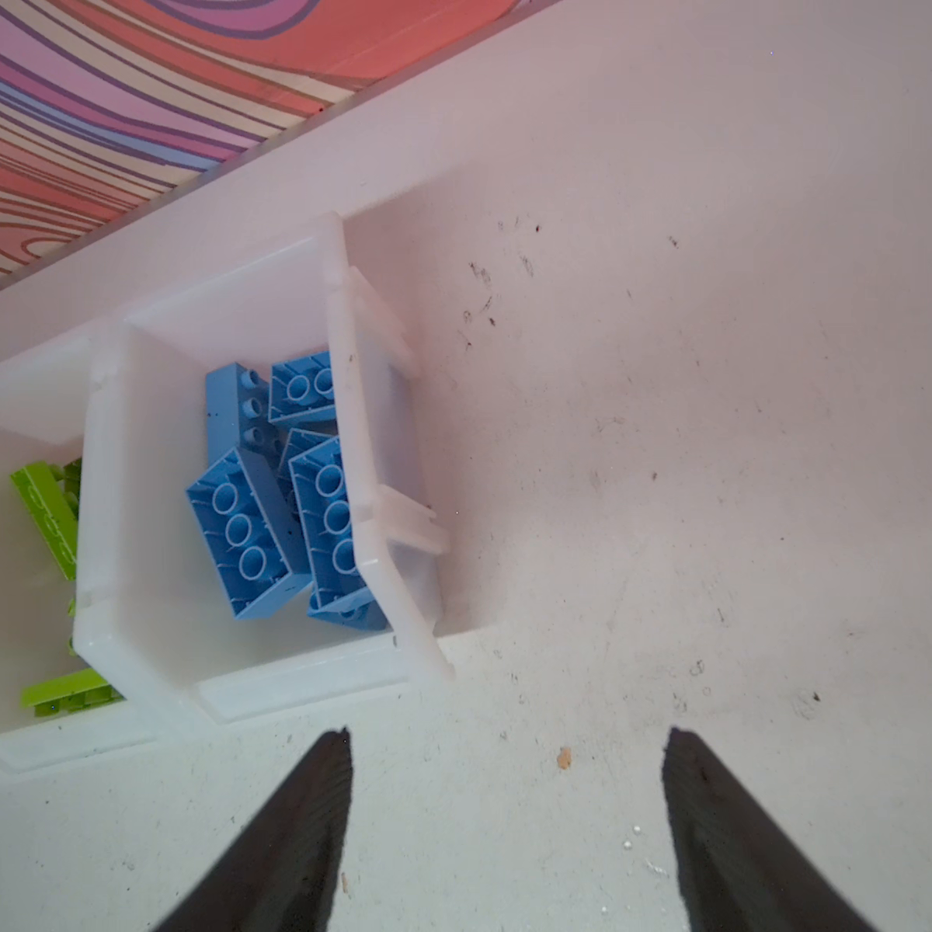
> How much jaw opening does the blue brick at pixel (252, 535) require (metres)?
0.040 metres
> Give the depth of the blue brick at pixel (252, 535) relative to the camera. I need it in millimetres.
223 millimetres
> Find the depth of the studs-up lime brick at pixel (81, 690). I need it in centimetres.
24.7 centimetres
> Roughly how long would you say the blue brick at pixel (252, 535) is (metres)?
0.069 metres
